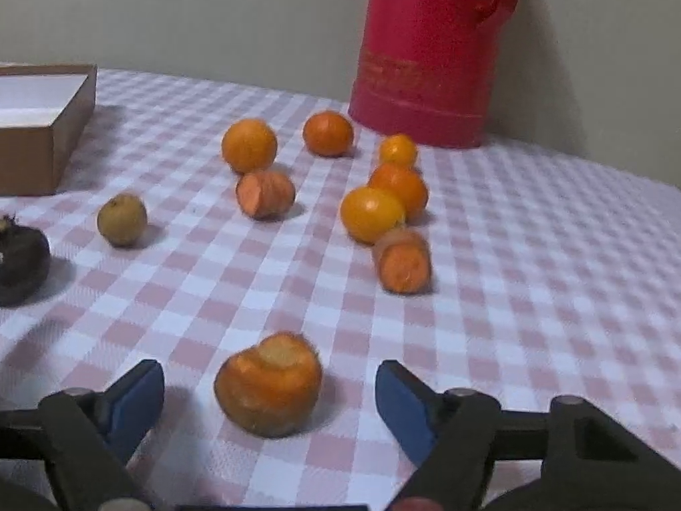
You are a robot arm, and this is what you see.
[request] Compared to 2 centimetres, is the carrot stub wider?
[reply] yep
